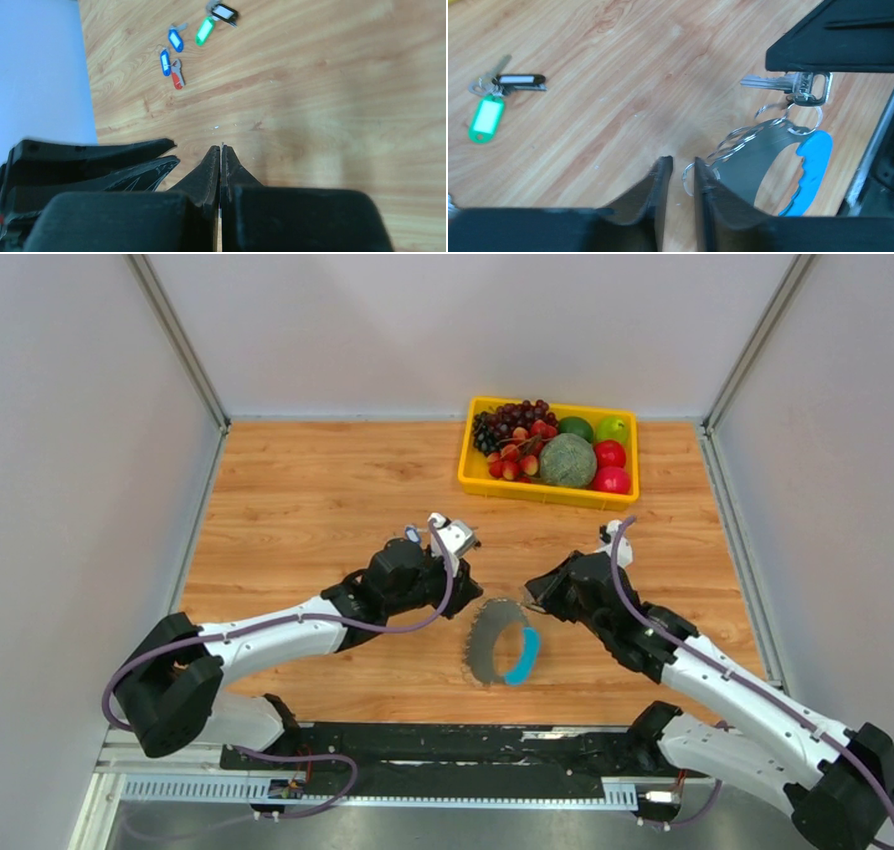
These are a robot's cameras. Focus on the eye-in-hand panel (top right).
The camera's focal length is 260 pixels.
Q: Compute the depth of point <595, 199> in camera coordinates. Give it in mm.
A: It's about 255 millimeters away.
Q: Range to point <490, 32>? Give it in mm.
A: Its depth is about 288 millimeters.
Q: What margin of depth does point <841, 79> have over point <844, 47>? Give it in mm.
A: Point <841, 79> is 228 millimeters farther back.
